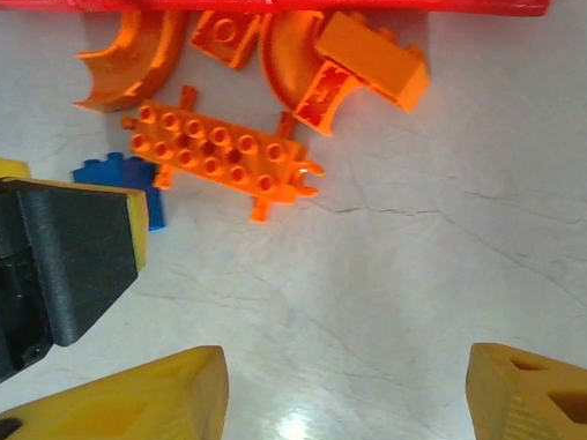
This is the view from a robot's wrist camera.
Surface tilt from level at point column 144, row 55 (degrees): 13°
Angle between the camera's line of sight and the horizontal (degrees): 68°
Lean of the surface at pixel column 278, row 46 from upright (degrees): 82°
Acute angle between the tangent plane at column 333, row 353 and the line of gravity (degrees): 90°
